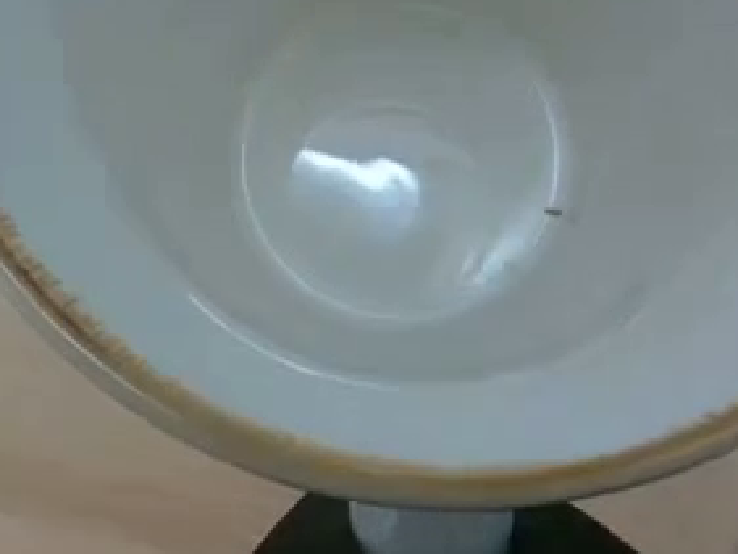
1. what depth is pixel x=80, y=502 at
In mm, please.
~322 mm
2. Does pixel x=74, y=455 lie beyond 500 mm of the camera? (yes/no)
no
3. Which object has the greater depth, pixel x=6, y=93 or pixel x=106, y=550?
pixel x=106, y=550
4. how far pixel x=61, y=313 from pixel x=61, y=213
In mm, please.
~15 mm
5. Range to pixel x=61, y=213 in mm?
~82 mm
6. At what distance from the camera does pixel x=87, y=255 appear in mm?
~81 mm
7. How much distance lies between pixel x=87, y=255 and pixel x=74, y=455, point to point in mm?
~267 mm
